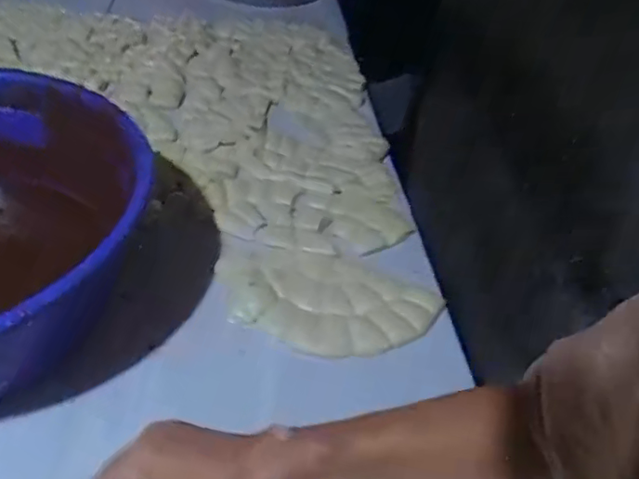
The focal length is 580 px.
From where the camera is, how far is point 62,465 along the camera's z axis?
62.2 centimetres

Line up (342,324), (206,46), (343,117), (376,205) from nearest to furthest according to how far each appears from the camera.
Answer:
1. (342,324)
2. (376,205)
3. (343,117)
4. (206,46)

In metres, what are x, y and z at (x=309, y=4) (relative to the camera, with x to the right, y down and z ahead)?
(-0.024, -0.565, 1.398)

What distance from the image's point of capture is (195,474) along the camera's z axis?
39.9cm

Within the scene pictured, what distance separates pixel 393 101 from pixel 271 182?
390 mm

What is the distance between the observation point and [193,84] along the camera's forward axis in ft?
3.214

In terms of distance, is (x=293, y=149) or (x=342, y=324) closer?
(x=342, y=324)

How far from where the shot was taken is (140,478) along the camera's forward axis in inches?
15.48

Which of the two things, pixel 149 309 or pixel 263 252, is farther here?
pixel 263 252

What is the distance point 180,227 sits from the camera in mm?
682

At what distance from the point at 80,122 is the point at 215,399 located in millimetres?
339

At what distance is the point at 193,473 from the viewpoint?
0.399 m

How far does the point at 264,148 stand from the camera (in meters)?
0.845

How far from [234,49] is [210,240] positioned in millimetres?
555

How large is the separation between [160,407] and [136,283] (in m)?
0.143

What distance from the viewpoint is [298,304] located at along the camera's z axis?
0.623 metres

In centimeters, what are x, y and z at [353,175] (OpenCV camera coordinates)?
(4.6, -8.7, 80.3)

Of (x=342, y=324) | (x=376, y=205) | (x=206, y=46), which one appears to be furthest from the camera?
(x=206, y=46)

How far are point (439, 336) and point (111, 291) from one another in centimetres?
34.8

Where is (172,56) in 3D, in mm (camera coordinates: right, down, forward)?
(-266, -331, 1042)

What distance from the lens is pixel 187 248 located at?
664mm

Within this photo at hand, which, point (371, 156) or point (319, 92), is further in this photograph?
point (319, 92)

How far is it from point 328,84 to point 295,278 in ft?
1.620
